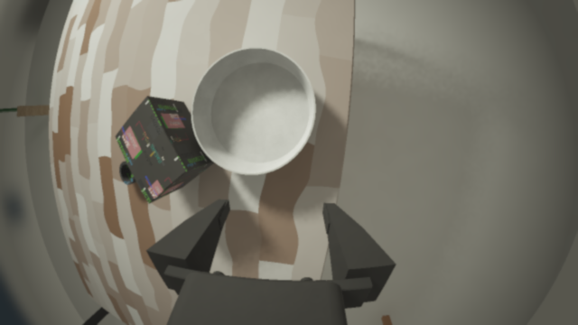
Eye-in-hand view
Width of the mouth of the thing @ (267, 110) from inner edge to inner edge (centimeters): 12.0
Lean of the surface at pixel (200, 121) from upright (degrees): 7
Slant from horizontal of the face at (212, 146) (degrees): 82
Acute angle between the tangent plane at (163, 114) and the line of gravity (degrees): 0
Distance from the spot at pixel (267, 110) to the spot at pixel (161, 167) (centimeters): 12.3
